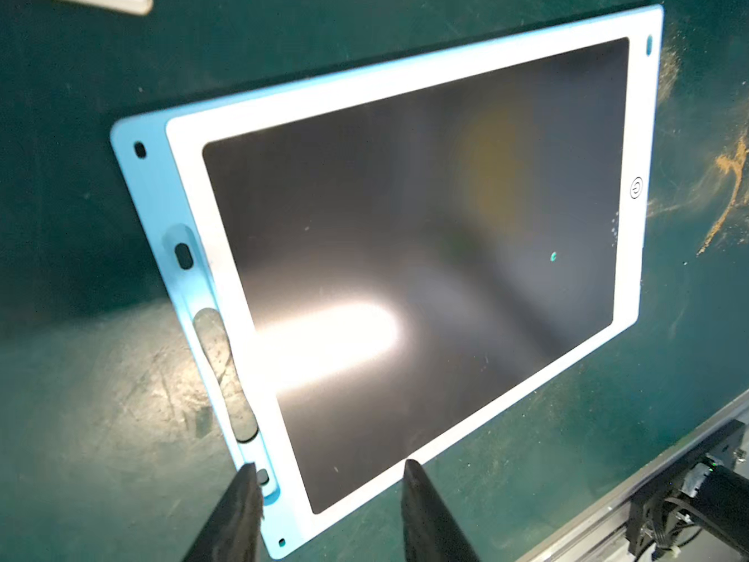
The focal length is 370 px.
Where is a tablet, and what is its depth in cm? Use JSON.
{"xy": [398, 214], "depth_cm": 16.5}
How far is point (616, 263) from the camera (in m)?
0.244
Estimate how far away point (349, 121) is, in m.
0.145
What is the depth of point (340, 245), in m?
0.156
